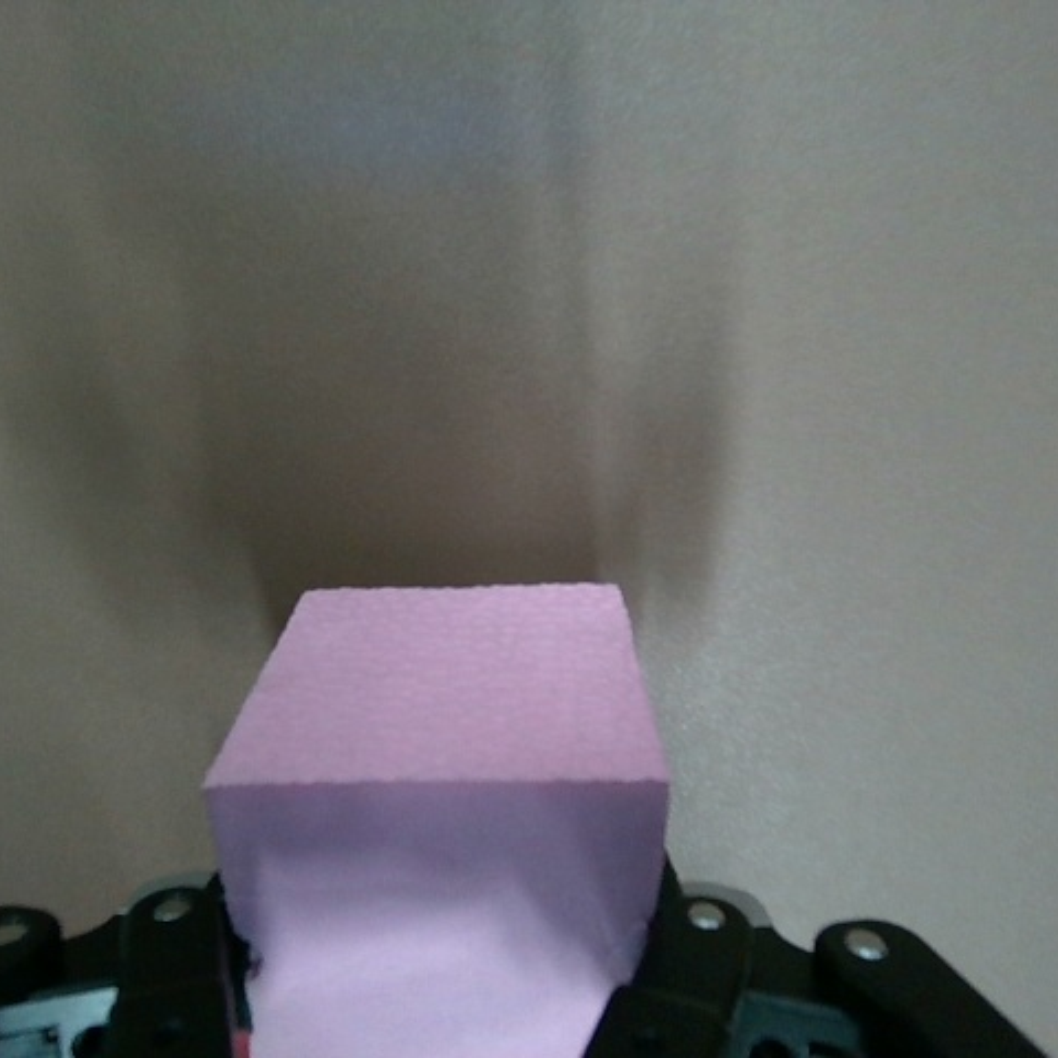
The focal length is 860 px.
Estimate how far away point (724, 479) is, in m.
0.169
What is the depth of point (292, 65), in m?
0.150
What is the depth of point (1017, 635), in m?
0.175
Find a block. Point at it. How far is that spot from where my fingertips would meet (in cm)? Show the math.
Where the fingertips would meet: pixel (460, 861), depth: about 16.4 cm
Block: pixel (435, 792), depth: about 10.4 cm
Ahead = object depth - fingertip depth = 10.4 - 16.4 = -6.0 cm
Right of the fingertips: about 0.1 cm
Down from the fingertips: about -3.1 cm
Straight-line distance = sqrt(ahead^2 + right^2 + down^2) = sqrt((-6.0)^2 + 0.1^2 + (-3.1)^2) = 6.8 cm
